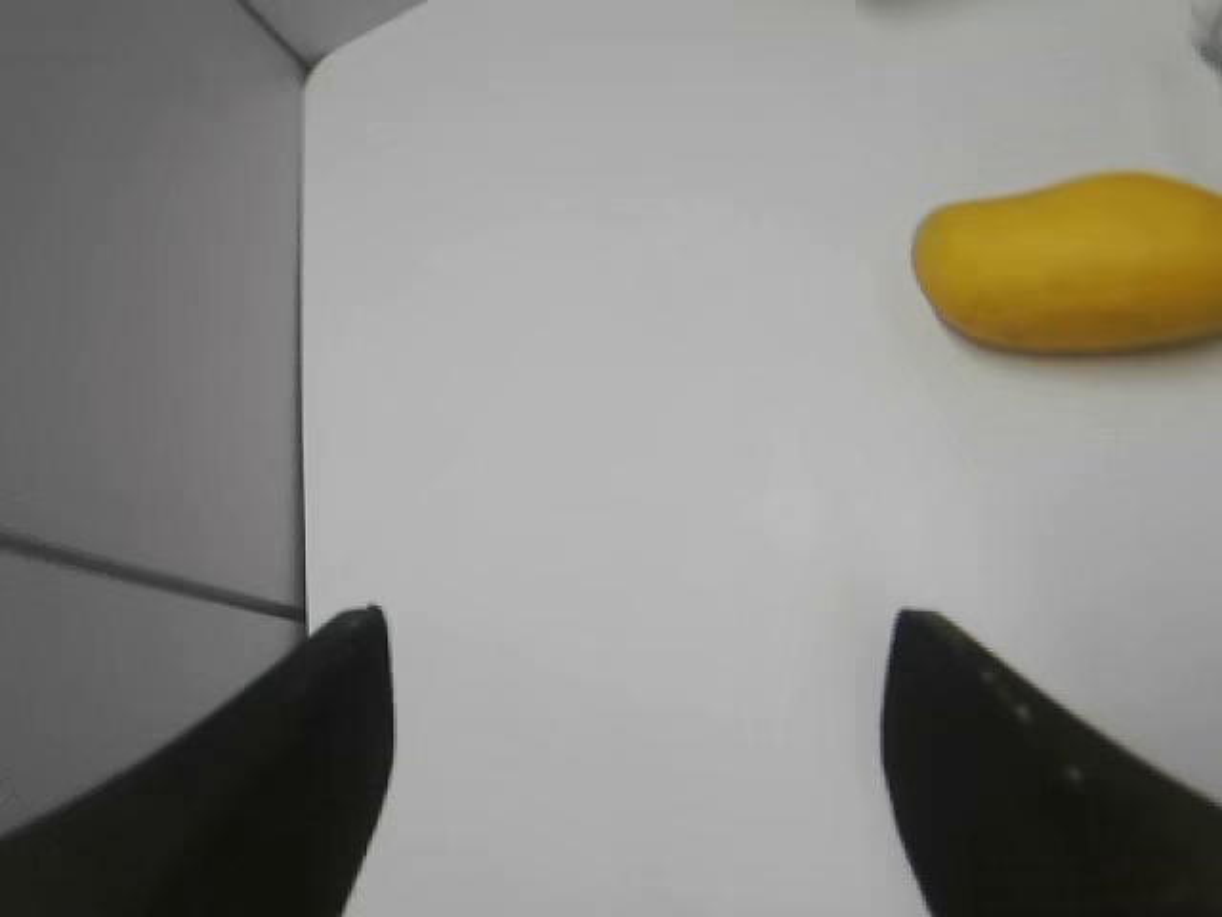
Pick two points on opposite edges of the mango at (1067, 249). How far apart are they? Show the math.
Actual size: about 6.0 cm
Endpoints: (1067, 182), (1067, 354)
Size in the image = 354 - 182 = 172 px
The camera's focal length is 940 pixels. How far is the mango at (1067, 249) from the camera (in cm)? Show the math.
Distance = focal length * actual size / size in the image = 940 * 6.0 / 172 = 32.8 cm
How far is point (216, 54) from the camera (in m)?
0.571
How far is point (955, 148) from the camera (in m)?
0.405
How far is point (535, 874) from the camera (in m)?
0.379
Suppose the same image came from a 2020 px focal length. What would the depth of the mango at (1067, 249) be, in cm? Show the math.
Distance = focal length * actual size / size in the image = 2020 * 6.0 / 172 = 70.5 cm
